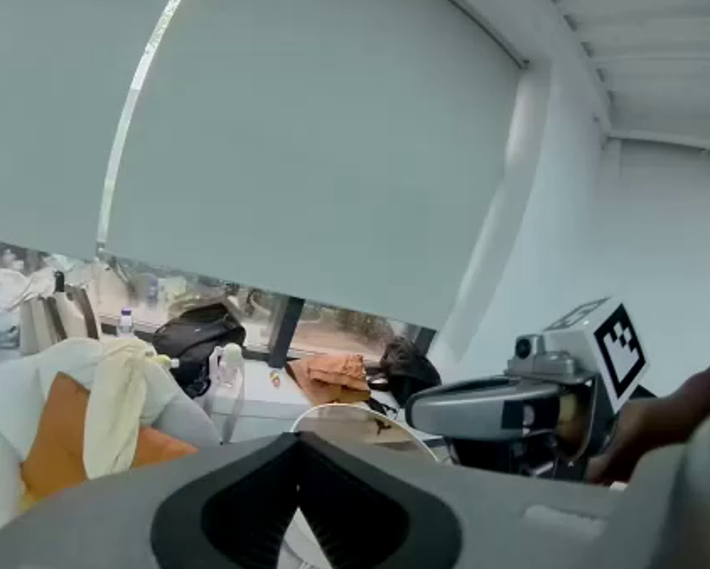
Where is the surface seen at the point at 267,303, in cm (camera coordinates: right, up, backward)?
(-47.5, -9.8, -132.6)

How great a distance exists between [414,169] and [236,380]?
1.22 metres

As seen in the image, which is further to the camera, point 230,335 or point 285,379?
point 285,379

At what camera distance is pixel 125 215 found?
693 mm

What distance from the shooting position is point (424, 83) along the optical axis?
1081 mm

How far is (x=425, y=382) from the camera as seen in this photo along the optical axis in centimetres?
134.3

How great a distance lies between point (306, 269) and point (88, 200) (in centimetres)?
91.4

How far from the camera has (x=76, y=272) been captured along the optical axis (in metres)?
0.80

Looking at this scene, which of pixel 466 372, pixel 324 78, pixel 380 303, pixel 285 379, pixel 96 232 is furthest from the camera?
pixel 466 372

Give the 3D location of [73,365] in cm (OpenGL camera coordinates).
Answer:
(-84.0, -23.4, -45.9)

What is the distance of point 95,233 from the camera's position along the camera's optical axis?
0.64 m

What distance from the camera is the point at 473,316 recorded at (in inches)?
57.63

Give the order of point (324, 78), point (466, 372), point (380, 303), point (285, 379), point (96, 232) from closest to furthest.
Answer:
point (96, 232)
point (324, 78)
point (285, 379)
point (380, 303)
point (466, 372)

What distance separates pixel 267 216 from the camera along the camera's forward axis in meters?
0.94

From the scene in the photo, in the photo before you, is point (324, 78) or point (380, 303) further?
point (380, 303)

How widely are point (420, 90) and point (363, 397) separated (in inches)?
58.26

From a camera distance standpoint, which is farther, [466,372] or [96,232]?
[466,372]

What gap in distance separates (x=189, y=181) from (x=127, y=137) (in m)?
0.29

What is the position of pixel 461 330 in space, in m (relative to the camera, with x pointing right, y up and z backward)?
(0.638, -0.261, -1.500)

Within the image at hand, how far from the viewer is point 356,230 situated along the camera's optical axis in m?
1.13

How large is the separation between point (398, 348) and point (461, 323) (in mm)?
422

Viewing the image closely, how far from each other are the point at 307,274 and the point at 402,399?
83.7cm

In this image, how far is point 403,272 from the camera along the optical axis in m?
1.31
